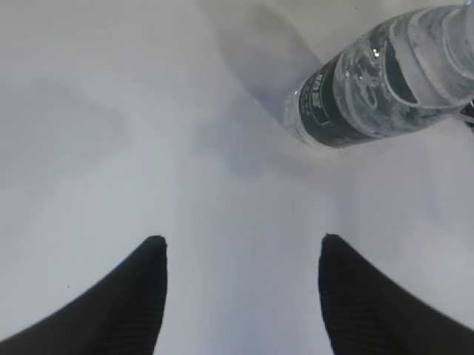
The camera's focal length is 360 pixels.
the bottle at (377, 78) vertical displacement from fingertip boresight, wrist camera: Up 4.9 cm.
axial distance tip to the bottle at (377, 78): 7.8 cm.
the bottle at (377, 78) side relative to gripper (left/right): Right.
